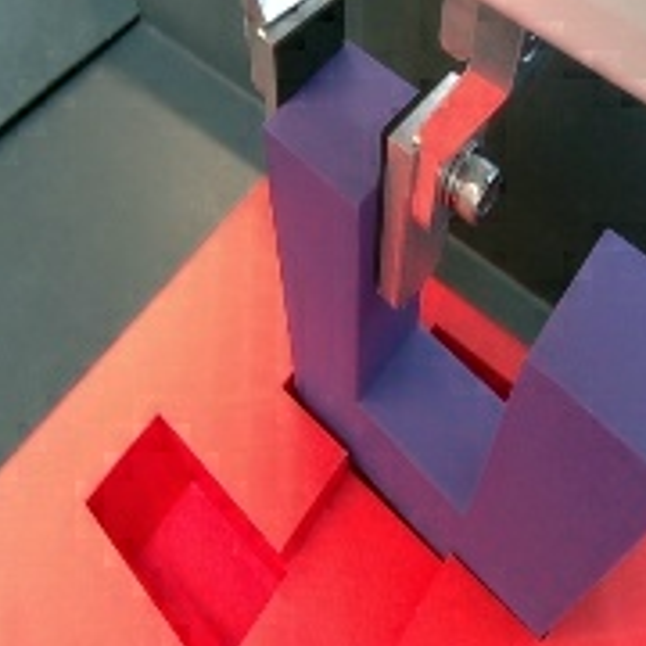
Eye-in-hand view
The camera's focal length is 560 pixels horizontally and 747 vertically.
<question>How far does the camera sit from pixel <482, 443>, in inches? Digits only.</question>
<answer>6.6</answer>
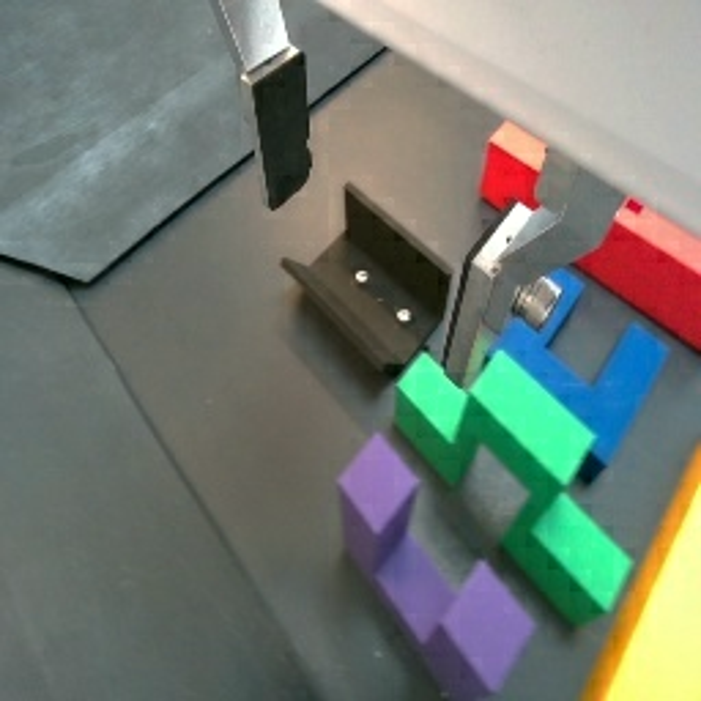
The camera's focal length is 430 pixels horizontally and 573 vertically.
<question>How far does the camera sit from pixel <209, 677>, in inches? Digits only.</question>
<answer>9.2</answer>
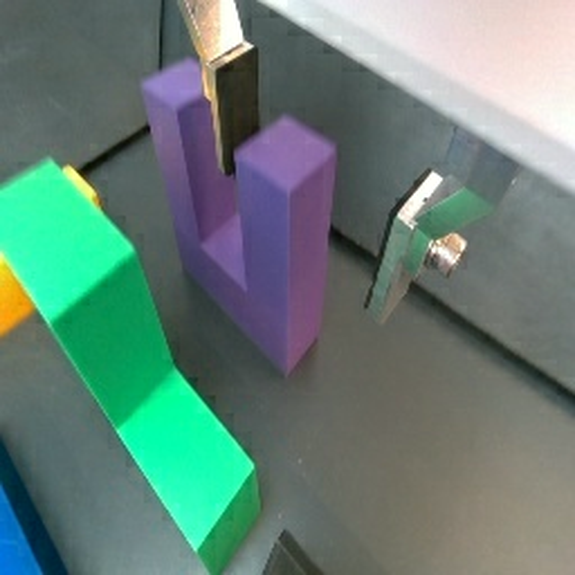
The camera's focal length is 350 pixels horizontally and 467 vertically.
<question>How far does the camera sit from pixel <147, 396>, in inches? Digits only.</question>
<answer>5.8</answer>
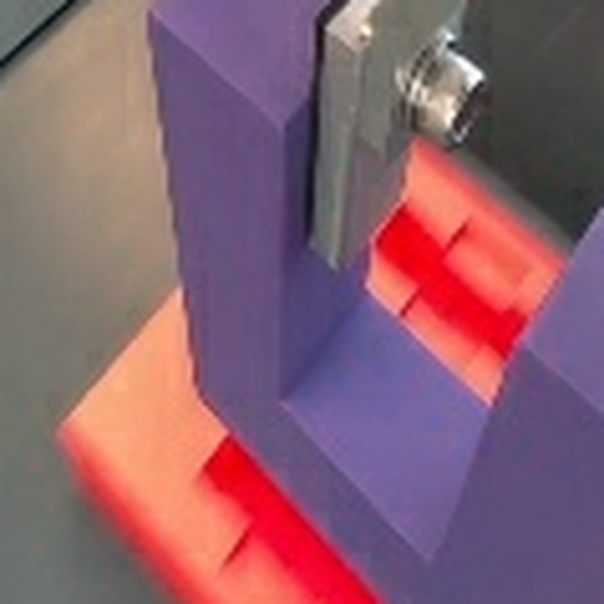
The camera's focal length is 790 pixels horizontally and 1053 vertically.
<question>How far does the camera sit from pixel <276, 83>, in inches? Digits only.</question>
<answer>5.0</answer>
